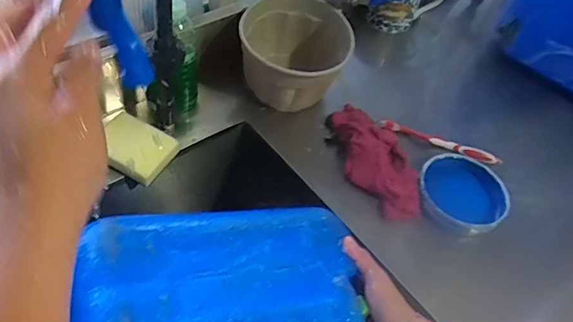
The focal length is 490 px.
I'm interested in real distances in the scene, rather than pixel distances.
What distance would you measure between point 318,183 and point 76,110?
1.620ft

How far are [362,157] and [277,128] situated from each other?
0.138m

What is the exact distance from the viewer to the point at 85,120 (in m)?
0.239

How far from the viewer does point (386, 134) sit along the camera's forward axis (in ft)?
2.412

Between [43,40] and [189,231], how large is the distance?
0.297 metres

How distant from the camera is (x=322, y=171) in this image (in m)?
0.714

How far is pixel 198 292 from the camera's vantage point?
45.4 centimetres

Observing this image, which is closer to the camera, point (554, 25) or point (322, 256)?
point (322, 256)

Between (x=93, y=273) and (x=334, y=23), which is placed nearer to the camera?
(x=93, y=273)

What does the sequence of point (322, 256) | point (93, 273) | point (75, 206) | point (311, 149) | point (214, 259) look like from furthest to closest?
point (311, 149) > point (322, 256) > point (214, 259) > point (93, 273) > point (75, 206)

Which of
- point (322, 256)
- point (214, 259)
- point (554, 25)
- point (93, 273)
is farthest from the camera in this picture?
point (554, 25)

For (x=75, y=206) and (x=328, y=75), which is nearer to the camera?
(x=75, y=206)

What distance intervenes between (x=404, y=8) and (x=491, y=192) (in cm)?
37.1

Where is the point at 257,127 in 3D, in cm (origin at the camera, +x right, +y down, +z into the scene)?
(-4.5, -5.0, 74.4)

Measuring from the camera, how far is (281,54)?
84.7 cm

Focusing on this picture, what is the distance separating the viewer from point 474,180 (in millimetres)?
739

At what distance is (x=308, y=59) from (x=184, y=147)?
269 millimetres

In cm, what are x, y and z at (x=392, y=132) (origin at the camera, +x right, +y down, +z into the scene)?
(15.5, -4.3, 74.6)

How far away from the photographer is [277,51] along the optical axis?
84.5 centimetres

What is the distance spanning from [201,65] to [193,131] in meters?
0.146

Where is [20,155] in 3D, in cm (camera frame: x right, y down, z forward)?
(-12.4, -0.2, 22.1)

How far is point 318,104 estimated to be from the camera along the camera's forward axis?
818 mm

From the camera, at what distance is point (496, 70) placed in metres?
0.955
